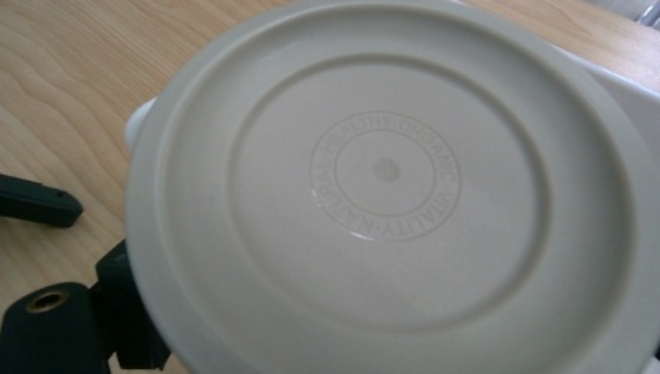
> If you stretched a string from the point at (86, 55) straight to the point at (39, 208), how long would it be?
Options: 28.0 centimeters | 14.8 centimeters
14.8 centimeters
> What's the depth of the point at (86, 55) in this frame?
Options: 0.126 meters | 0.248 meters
0.248 meters
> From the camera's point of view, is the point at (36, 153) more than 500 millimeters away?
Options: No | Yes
No
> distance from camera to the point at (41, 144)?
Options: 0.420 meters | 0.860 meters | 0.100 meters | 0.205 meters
0.205 meters
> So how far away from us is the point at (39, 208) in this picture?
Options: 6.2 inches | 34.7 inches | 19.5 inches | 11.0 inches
6.2 inches
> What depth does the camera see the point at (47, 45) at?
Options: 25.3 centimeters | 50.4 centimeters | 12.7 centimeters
25.3 centimeters
